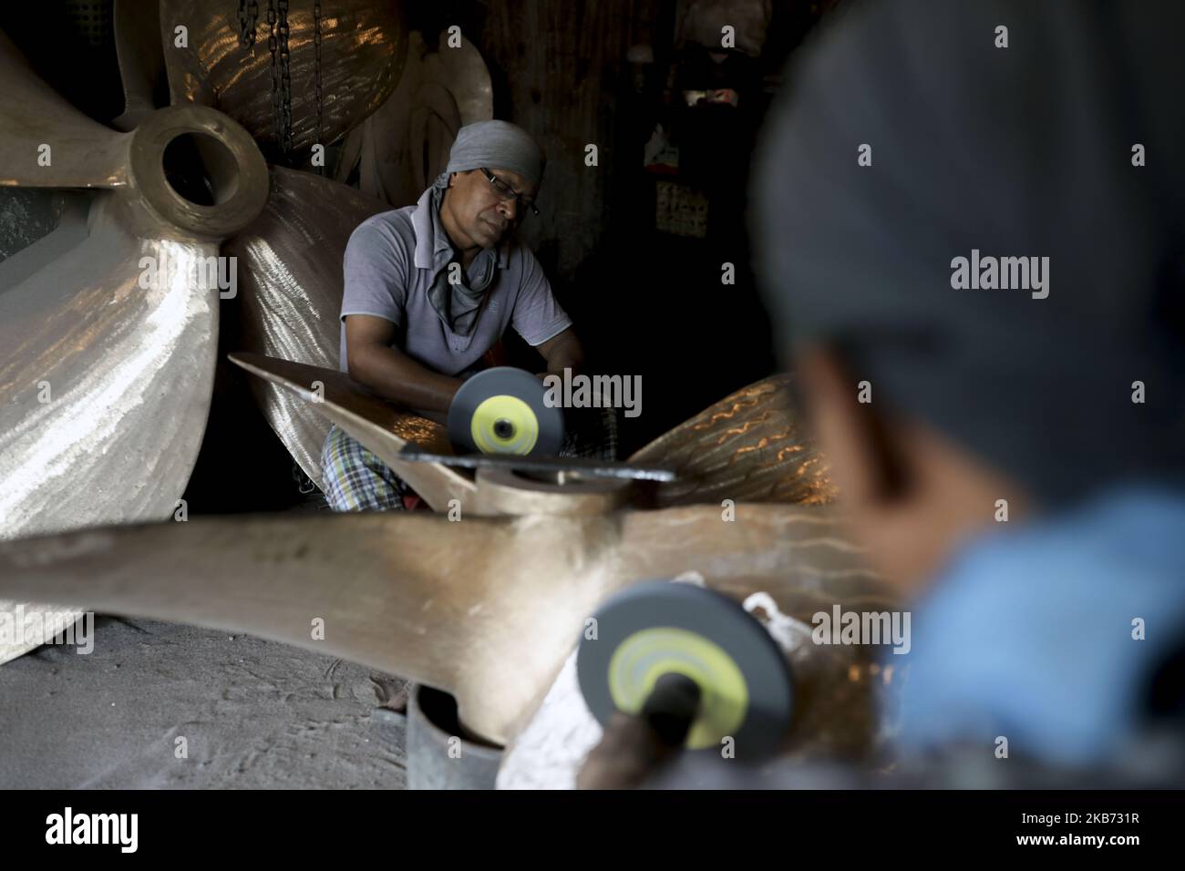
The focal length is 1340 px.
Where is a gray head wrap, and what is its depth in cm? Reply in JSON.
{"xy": [485, 266], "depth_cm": 242.2}
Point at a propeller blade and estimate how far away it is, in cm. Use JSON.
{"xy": [296, 292], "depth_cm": 272.3}
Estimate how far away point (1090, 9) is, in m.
1.006
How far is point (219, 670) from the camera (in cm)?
237.5
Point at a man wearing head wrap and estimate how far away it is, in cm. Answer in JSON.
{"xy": [442, 299], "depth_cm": 237.8}
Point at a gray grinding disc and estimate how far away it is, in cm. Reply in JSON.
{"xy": [695, 654], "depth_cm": 126.4}
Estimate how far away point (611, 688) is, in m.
1.298
